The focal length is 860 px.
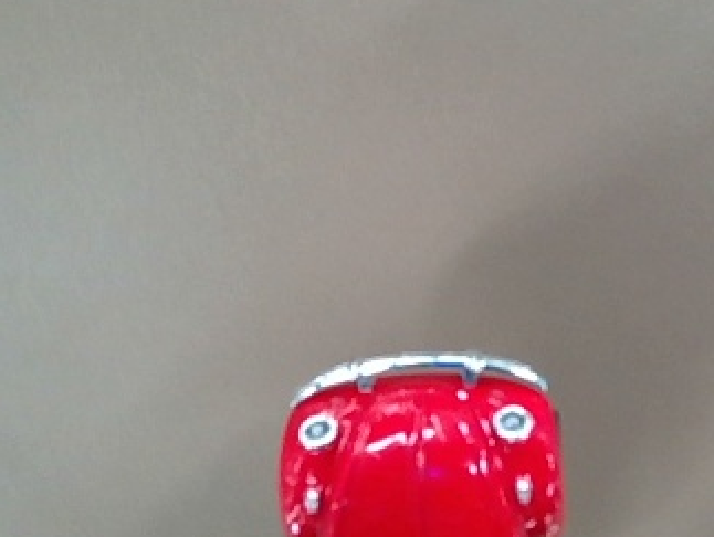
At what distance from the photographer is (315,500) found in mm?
141

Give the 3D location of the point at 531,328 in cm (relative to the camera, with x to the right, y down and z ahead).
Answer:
(4.9, 1.7, 23.7)

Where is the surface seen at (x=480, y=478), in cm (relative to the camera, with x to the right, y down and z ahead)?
(2.0, 3.3, 13.3)

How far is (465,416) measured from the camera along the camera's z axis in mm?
137

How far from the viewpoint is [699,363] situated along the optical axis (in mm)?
240

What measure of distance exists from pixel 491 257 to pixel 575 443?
0.198ft

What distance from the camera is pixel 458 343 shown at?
23.7 cm

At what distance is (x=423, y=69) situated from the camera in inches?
8.92

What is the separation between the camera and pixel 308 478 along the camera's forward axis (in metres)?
0.142

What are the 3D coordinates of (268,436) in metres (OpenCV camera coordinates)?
(-0.023, 0.046, 0.239)

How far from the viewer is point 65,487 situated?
240 millimetres

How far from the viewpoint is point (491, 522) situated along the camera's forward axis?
13.2cm

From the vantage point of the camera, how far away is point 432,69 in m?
0.226
